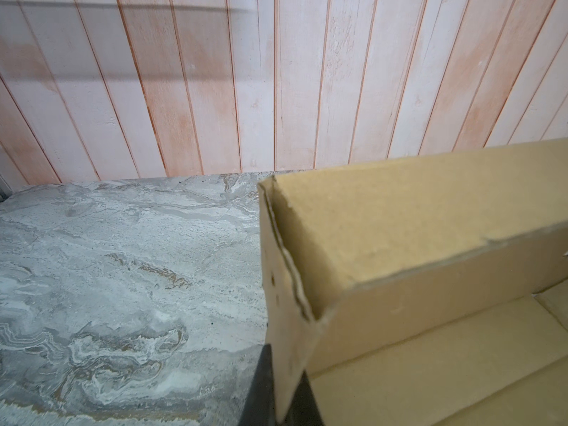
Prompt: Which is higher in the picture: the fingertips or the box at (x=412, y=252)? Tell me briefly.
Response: In the picture, the box at (x=412, y=252) appears higher than the fingertips.

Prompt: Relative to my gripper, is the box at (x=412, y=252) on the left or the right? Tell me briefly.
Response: The lateral correction needed for the box at (x=412, y=252) is to the right.

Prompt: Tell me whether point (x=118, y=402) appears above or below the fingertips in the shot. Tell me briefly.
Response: Point (x=118, y=402) appears below the fingertips in the shot.

